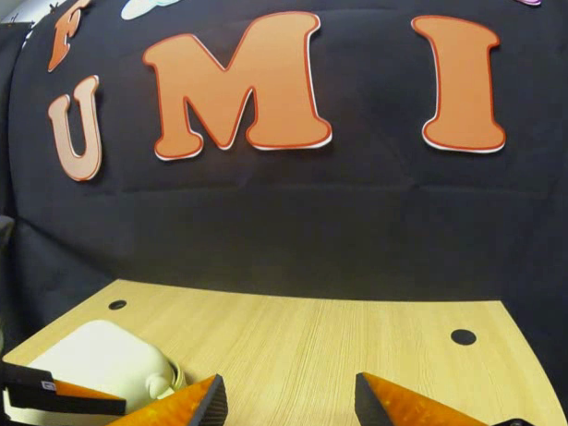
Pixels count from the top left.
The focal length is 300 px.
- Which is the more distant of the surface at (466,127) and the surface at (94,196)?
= surface at (94,196)
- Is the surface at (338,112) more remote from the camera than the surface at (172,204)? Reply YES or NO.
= NO
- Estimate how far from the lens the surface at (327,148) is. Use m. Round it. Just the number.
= 0.50
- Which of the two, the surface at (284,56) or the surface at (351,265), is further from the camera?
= surface at (351,265)
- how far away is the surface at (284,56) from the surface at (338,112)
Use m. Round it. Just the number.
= 0.14
